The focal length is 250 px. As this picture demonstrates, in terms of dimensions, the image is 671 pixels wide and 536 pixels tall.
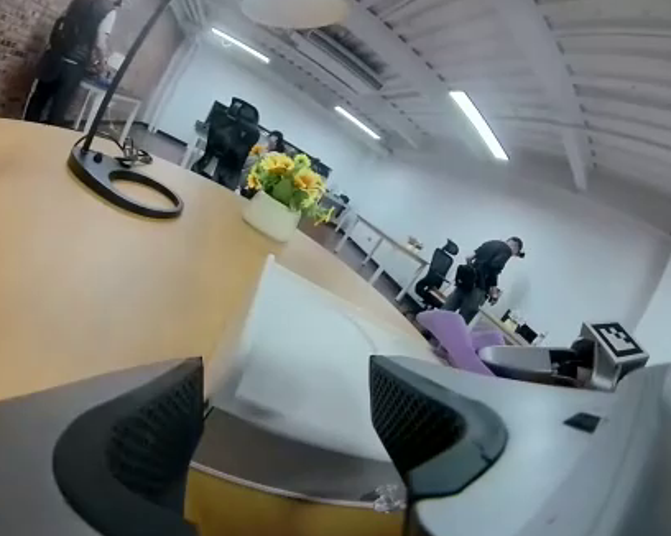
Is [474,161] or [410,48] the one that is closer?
[410,48]

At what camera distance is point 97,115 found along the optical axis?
0.229 metres

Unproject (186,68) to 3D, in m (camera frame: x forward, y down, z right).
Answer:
(3.388, -3.911, -2.829)

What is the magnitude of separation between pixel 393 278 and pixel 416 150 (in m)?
2.716

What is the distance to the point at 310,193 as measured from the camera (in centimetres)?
47.7

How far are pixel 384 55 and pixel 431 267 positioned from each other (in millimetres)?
2928

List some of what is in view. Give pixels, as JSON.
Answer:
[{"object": "tray", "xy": [311, 341]}]

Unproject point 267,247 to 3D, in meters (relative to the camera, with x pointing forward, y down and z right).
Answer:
(0.475, -0.039, -0.133)

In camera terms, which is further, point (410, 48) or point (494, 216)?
point (494, 216)

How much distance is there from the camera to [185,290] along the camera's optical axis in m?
0.226

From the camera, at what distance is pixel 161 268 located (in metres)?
0.226

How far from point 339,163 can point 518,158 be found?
333.5 cm

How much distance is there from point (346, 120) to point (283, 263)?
5.234 meters

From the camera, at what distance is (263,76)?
390.1cm

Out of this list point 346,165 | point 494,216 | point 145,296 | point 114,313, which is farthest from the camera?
point 346,165

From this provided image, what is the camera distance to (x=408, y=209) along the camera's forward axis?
15.294 feet

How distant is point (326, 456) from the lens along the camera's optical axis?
0.109m

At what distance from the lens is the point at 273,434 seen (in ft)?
0.324
